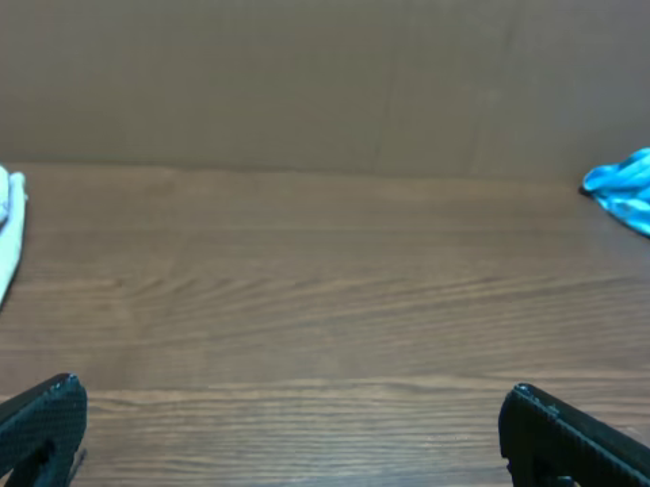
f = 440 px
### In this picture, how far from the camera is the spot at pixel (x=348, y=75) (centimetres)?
56.8 cm, roughly.

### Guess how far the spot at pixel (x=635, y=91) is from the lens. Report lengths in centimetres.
Roughly 65.8 cm from the viewpoint.

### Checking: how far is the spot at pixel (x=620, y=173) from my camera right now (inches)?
25.5 in from the camera.

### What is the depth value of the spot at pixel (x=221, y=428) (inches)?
It's 10.7 in away.

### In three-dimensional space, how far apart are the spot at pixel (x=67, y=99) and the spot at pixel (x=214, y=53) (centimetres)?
Somewhere around 19.3 cm.

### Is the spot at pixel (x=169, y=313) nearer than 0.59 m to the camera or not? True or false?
true

